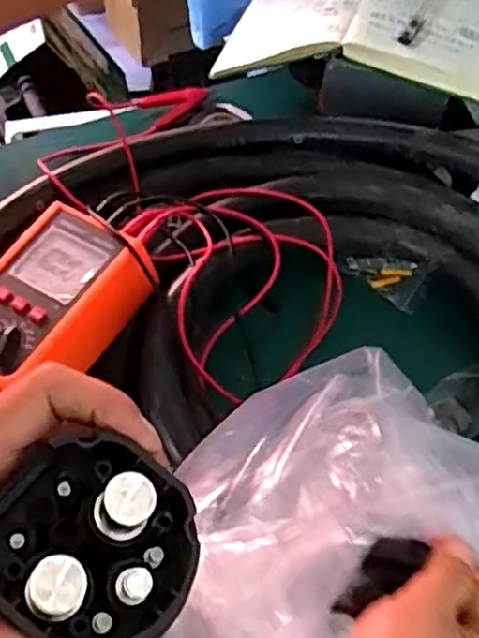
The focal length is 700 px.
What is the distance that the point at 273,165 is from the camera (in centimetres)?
67.0

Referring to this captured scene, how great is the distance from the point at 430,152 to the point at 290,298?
0.190 metres

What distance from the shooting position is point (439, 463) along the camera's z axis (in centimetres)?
42.7

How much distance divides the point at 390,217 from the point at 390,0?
0.197 m

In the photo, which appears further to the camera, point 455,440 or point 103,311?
point 103,311

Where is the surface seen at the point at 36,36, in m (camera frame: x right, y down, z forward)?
(-0.358, -0.498, 1.257)

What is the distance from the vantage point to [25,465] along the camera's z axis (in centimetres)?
24.3

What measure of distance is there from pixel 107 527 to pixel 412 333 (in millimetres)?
454

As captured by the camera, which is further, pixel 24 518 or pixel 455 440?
pixel 455 440

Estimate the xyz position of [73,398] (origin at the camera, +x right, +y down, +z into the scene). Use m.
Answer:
(-0.057, 0.028, 0.243)

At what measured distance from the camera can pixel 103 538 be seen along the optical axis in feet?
0.816

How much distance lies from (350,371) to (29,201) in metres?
0.317

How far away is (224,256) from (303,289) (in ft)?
0.304

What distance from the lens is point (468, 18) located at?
25.64 inches

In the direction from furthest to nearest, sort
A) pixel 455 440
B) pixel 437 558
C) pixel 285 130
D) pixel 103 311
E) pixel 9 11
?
pixel 285 130, pixel 103 311, pixel 455 440, pixel 437 558, pixel 9 11

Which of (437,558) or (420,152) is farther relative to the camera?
(420,152)

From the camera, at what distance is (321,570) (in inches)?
15.55

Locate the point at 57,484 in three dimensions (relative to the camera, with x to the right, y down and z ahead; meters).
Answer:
(-0.066, 0.060, 0.253)

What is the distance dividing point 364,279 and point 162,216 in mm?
201

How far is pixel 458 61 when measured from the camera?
2.052 ft

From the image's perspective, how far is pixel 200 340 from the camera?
22.34 inches

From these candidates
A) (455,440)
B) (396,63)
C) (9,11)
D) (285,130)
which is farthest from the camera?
(285,130)

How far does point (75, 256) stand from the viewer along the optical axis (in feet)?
1.872
